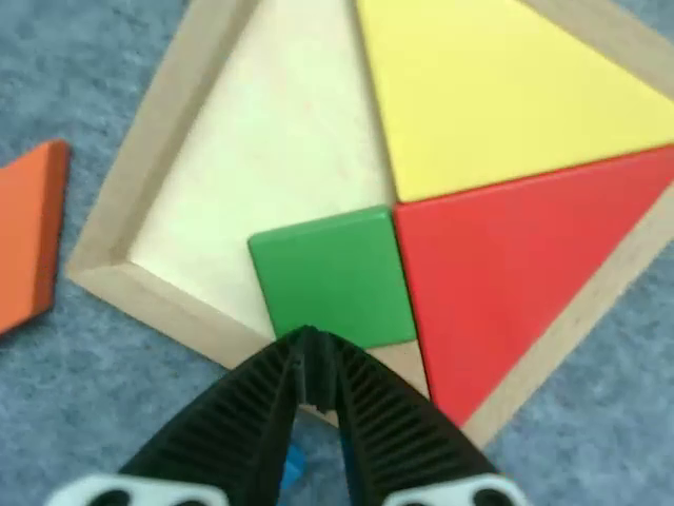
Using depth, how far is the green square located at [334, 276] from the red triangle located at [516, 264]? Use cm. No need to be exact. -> About 4 cm.
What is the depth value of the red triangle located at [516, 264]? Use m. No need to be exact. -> About 0.11 m.
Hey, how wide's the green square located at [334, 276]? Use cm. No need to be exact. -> About 4 cm.
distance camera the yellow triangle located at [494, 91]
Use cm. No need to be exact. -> About 10 cm.
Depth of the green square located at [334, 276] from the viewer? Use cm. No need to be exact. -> About 12 cm.
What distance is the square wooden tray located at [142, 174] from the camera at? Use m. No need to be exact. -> About 0.11 m.
